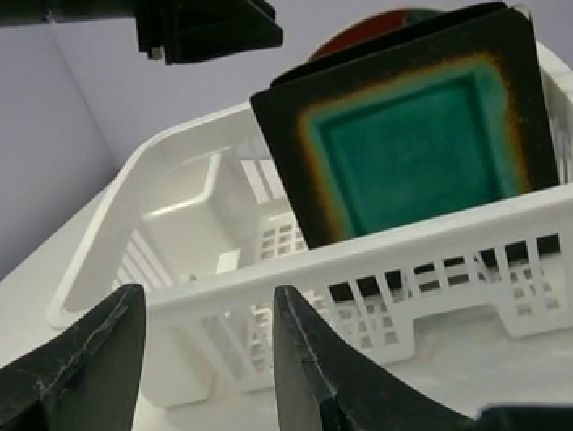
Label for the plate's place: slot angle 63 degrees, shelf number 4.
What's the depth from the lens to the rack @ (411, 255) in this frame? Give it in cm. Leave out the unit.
41.4
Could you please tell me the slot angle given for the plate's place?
63 degrees
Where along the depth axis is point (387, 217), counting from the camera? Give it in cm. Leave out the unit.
54.4
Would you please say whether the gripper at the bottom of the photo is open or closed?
Open
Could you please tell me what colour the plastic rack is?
White
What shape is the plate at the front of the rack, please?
Square with rounded corners
